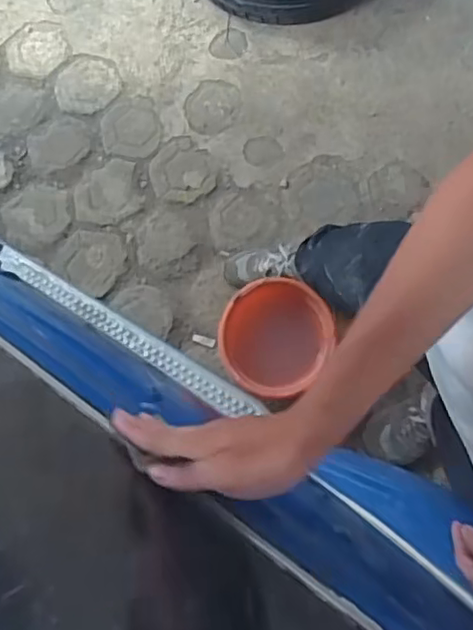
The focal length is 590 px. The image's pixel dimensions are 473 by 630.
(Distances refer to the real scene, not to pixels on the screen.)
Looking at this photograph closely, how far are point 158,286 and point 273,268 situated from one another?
11.78 inches

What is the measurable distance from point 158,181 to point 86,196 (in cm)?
19.3

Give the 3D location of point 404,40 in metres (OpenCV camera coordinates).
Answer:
(0.485, -0.785, 1.566)

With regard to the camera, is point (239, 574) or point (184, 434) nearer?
point (239, 574)

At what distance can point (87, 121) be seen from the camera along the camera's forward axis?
1.56 m

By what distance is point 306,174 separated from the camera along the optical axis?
1.52m

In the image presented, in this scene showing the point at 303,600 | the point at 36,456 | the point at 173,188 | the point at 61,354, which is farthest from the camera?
the point at 173,188

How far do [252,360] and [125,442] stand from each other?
0.81m

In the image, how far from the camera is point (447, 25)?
5.102ft

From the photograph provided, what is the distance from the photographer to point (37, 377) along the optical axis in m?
0.54

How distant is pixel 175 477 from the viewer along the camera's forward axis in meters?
0.49

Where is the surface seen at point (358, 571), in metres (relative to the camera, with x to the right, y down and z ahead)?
(0.101, 0.199, 0.563)

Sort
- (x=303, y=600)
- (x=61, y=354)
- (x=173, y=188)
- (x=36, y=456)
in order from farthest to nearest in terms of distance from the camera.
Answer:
(x=173, y=188), (x=61, y=354), (x=303, y=600), (x=36, y=456)

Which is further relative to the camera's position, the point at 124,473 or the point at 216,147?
the point at 216,147

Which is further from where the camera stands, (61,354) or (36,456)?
(61,354)

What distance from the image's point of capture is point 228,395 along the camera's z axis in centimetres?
121.9

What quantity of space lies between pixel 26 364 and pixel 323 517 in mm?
306

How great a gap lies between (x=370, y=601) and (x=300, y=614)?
9.0 cm

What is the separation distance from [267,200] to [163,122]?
1.187ft

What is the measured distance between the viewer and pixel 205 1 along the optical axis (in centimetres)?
161.0

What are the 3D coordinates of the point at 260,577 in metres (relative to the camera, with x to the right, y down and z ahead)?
(0.017, 0.172, 0.477)

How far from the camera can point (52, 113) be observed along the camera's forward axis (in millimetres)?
1585

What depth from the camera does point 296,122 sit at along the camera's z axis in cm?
154.9
